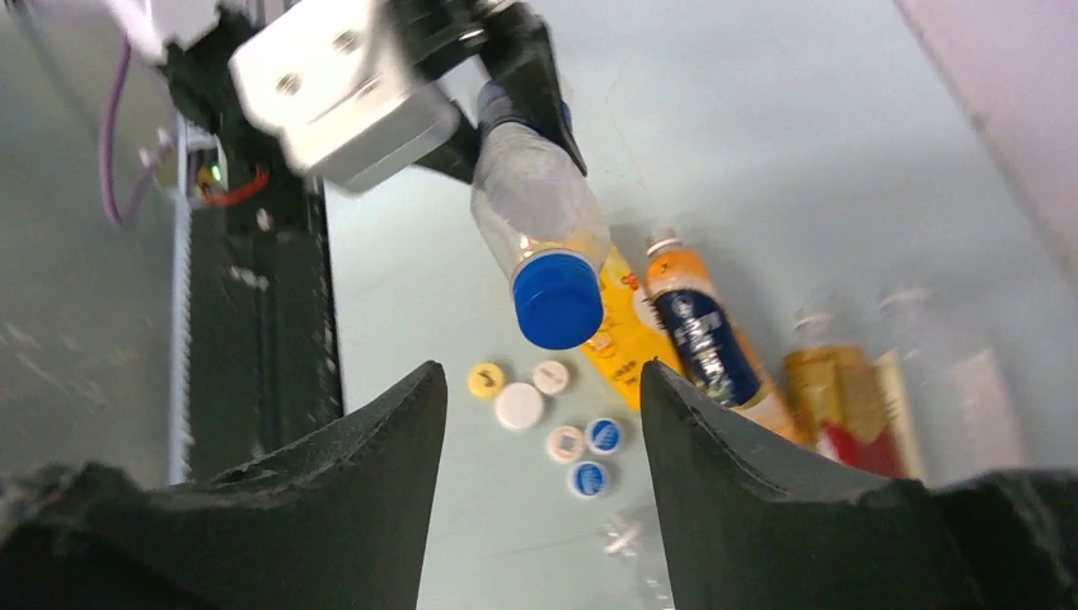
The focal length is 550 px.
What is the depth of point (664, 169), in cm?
56.0
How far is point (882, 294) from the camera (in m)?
0.477
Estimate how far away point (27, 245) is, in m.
0.486
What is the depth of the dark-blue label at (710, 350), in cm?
42.5
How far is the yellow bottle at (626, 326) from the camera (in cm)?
45.1
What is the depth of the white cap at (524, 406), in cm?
45.8
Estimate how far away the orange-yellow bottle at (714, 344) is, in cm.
43.2
